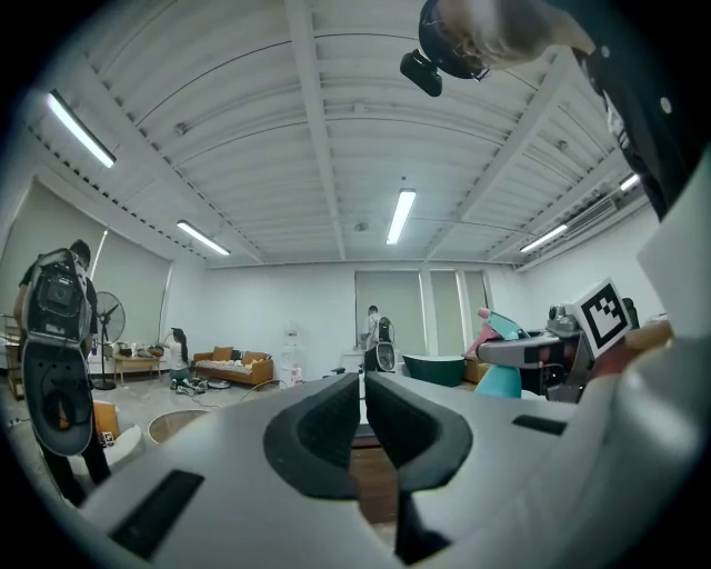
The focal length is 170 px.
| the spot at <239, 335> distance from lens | 3296 mm. |
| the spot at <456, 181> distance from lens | 1714 mm. |
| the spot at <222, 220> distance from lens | 2170 mm. |
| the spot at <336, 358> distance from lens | 3223 mm. |
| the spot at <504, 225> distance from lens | 2417 mm. |
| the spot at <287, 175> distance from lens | 1646 mm. |
